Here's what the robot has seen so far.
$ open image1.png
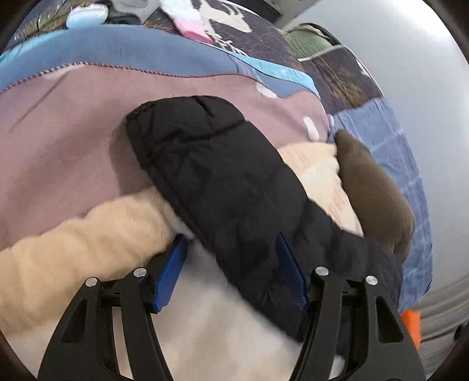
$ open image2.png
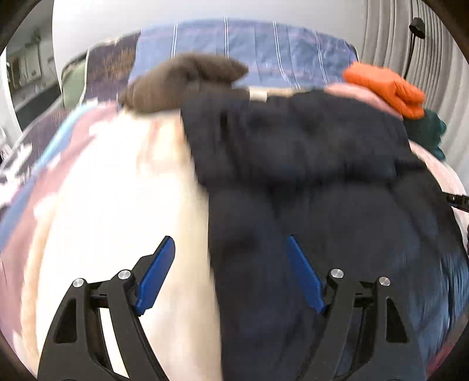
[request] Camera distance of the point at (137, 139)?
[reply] roughly 28.1 cm
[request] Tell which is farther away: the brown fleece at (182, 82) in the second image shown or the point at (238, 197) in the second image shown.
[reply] the brown fleece at (182, 82) in the second image shown
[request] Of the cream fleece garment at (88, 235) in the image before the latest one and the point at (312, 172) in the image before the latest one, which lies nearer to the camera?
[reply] the cream fleece garment at (88, 235) in the image before the latest one
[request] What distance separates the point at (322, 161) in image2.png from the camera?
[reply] roughly 16.7 cm
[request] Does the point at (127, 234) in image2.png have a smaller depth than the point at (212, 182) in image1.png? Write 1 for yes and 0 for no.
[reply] 0
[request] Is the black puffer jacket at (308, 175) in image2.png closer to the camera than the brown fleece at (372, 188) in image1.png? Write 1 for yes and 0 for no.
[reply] 1
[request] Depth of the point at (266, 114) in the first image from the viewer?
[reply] roughly 23.1 cm
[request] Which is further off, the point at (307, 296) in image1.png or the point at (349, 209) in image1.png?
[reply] the point at (349, 209) in image1.png
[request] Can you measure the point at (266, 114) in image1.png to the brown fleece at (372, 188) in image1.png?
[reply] roughly 28.1 cm
